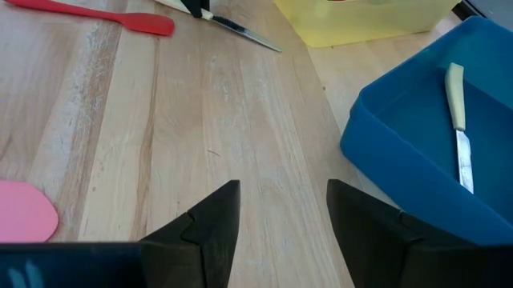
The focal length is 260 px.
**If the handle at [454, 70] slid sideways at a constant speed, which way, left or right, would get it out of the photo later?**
left

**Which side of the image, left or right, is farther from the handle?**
left

